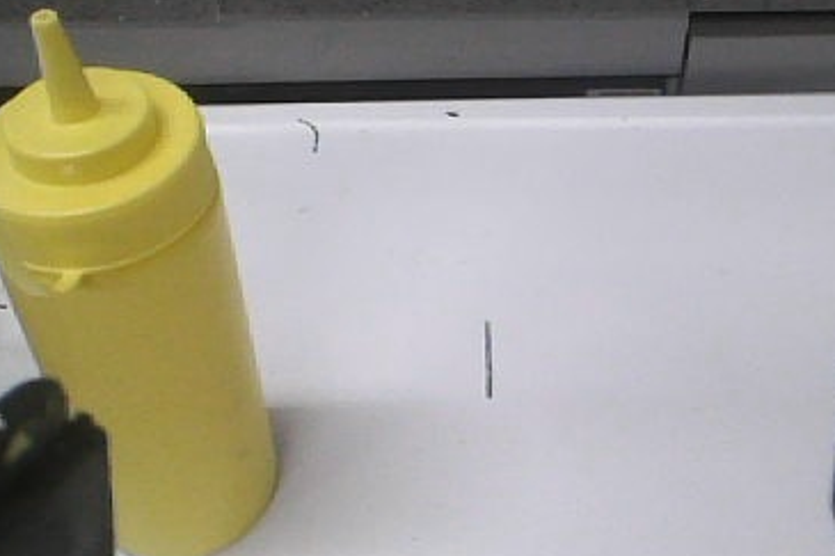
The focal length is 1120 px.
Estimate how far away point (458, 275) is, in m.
0.479
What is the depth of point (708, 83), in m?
0.577
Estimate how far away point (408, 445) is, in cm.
41.4
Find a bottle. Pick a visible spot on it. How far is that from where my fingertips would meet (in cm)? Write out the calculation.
Where the fingertips would meet: at (470, 452), depth ~ 11.7 cm
Bottle: at (90, 181), depth ~ 28.0 cm
Ahead = object depth - fingertip depth = 28.0 - 11.7 = 16.3 cm
Right of the fingertips ~ -9.0 cm
Down from the fingertips ~ -2.2 cm
Total distance = sqrt(ahead**2 + right**2 + down**2) = sqrt(16.3**2 + (-9.0)**2 + (-2.2)**2) = 18.7 cm
